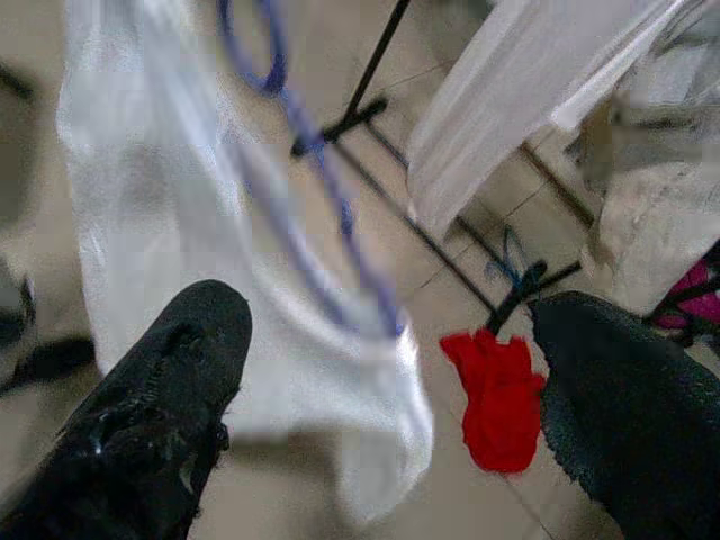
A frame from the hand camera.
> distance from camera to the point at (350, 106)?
Approximately 1225 millimeters
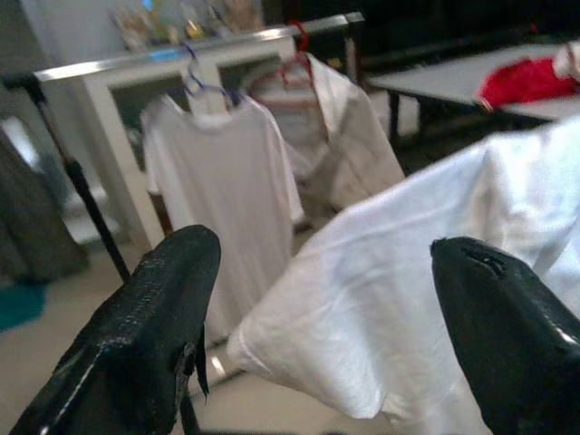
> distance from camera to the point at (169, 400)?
Approximately 71 millimeters
